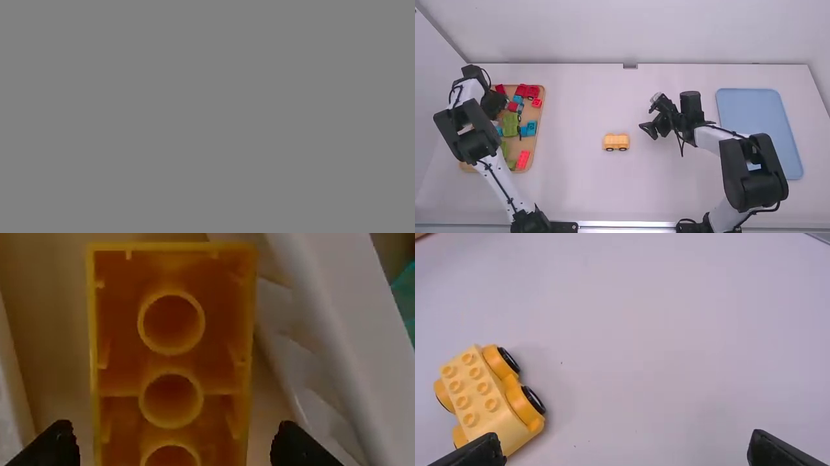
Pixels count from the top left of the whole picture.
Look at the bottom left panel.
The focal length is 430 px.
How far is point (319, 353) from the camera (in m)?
0.072
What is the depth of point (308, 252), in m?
0.065
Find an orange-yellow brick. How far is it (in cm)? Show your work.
Location: (171, 401)
Endpoints: (91, 390), (249, 390)
Apparent size = 249 − 91 = 158 px
Physical size ≈ 3.1 cm
Distance = focal length × physical size ÷ apparent size = 430 × 3.1 ÷ 158 = 8.4 cm
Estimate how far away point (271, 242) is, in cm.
6.8
